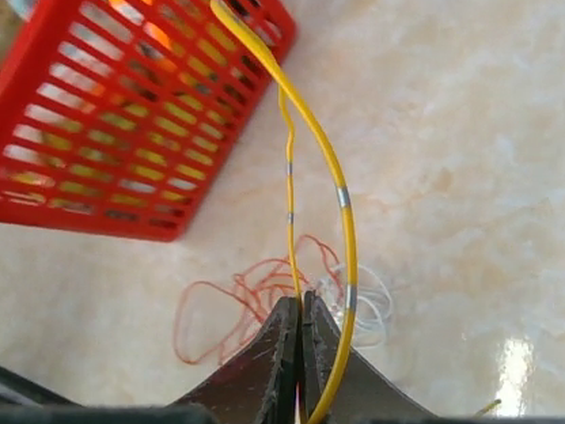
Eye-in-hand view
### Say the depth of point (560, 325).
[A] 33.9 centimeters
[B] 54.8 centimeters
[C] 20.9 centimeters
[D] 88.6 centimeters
A

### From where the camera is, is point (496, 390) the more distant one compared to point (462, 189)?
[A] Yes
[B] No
B

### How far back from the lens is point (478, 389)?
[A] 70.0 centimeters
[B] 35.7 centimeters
B

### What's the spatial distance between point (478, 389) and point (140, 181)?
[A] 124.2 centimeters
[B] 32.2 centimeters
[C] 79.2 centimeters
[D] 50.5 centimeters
B

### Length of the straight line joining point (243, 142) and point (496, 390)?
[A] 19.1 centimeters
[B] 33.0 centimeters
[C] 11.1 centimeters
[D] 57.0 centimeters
B

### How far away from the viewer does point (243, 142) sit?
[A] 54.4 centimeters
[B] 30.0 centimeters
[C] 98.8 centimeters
A

